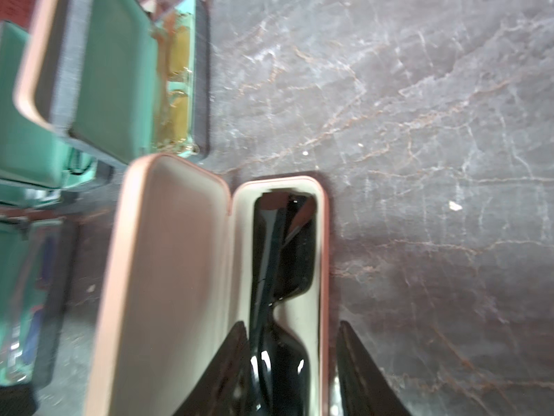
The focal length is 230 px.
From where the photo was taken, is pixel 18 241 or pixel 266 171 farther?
pixel 18 241

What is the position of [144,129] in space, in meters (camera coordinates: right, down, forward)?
(-0.125, -0.070, 0.228)

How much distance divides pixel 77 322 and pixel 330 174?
0.954ft

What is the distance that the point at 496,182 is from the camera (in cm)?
11.5

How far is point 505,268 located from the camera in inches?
4.24

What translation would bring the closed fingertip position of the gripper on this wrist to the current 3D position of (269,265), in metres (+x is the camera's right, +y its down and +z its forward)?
(-0.010, -0.019, 0.039)

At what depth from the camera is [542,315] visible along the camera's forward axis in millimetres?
99

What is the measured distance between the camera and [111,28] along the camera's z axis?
0.205m

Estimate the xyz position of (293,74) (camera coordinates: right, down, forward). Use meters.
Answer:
(0.014, -0.100, 0.185)

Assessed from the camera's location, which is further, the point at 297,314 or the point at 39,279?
the point at 39,279

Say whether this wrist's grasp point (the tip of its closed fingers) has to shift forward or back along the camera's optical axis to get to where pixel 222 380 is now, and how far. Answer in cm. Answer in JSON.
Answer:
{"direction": "back", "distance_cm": 2.7}

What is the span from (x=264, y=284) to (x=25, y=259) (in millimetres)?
322

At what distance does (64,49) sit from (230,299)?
0.679ft

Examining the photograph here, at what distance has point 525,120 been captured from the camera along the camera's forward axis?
0.113 metres

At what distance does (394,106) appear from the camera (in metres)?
0.145

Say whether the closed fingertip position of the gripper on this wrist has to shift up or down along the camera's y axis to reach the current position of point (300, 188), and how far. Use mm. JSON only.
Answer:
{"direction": "up", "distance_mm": 62}

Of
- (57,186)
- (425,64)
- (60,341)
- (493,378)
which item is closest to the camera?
(493,378)

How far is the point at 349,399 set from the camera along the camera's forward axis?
0.077 metres

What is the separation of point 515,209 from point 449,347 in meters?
0.072

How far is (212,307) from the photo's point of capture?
15.1 centimetres

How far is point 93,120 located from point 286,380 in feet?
0.685

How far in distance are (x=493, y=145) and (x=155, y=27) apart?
32.1 cm

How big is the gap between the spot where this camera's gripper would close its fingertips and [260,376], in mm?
50

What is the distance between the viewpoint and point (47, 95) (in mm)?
210

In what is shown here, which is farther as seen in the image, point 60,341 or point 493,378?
point 60,341

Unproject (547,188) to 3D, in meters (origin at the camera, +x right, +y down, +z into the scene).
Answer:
(0.132, -0.009, 0.105)

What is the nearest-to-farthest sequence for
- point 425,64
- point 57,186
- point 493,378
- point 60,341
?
point 493,378 < point 425,64 < point 60,341 < point 57,186
